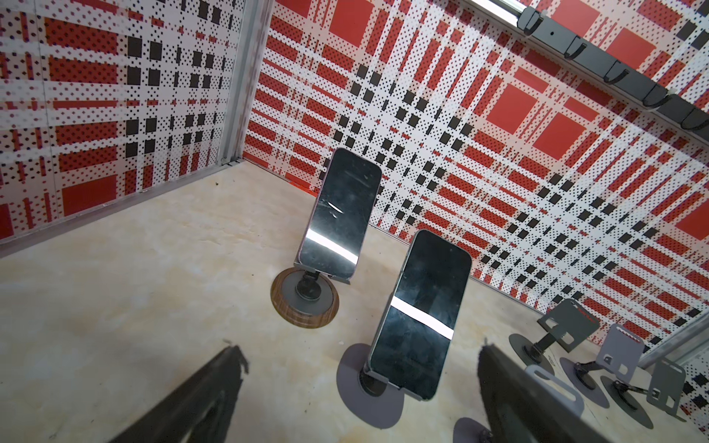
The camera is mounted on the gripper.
1. For a two-finger grasp, how wide is the phone near x=417, y=325?
My estimate is 7.2 cm.
2. What is the distance between the camera and the phone near x=417, y=325?
About 24.9 cm.
